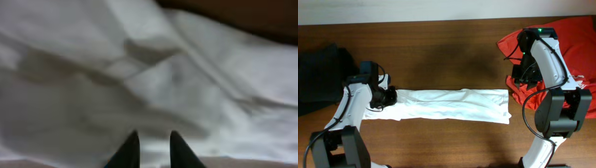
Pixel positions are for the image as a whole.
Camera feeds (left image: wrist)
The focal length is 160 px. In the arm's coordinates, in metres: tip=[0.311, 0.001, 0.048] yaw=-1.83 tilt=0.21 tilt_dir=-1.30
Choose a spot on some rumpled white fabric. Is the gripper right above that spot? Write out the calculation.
Rumpled white fabric: at (196, 81)
Spot straight below the gripper: (143, 96)
Error right in the picture ≈ 0.050 m
Error up in the picture ≈ 0.012 m
Picture right, in the arm's axes = (cos(yaw), sin(yaw)) = (cos(-1.83), sin(-1.83)) = (-0.256, -0.967)
Picture up, in the arm's axes = (-sin(yaw), cos(yaw)) = (0.967, -0.256)
Move = error right · picture right + error up · picture up = 0.050 · (-0.256, -0.967) + 0.012 · (0.967, -0.256) = (-0.001, -0.051) m
Target = tip + move = (0.311, 0.001) + (-0.001, -0.051) = (0.310, -0.050) m
Distance to move = √((-0.001)² + (-0.051)²) = 0.051 m
Lined up (within 0.02 m)? 0.051 ≥ 0.02, so no
